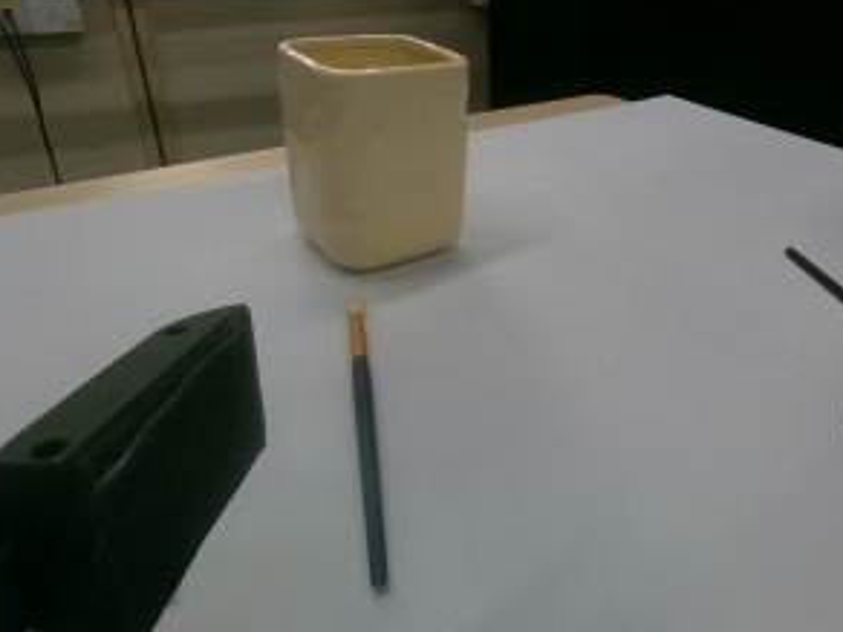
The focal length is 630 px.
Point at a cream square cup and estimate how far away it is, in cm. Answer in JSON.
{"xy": [373, 88], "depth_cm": 28.7}
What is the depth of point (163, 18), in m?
1.306
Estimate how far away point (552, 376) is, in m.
0.276
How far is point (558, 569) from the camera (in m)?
0.195
